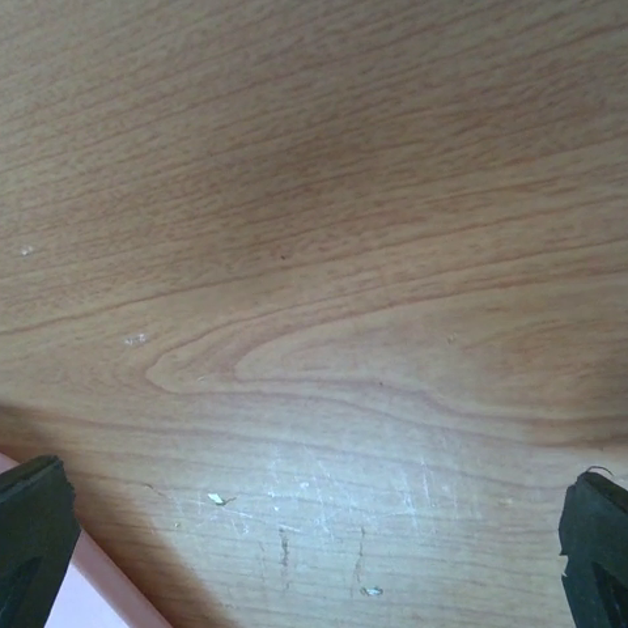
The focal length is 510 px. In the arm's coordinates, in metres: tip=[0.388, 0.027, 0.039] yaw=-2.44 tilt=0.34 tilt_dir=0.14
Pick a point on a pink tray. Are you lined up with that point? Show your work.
Pink tray: at (98, 598)
Where the gripper would land: (356, 426)
Error right in the image ≈ -0.068 m
Error up in the image ≈ -0.058 m
Image right, in the arm's axes = (cos(yaw), sin(yaw)) = (cos(-2.44), sin(-2.44)) = (-0.764, -0.645)
Image up, in the arm's axes = (-sin(yaw), cos(yaw)) = (0.645, -0.764)
Move = error right × image right + error up × image up = -0.068 × (-0.764, -0.645) + (-0.058) × (0.645, -0.764) = (0.015, 0.088) m
Target = tip + move = (0.388, 0.027) + (0.015, 0.088) = (0.403, 0.115) m
Length of the move = √(0.015² + 0.088²) = 0.089 m
Lined up (within 0.02 m)? 0.089 ≥ 0.02, so no
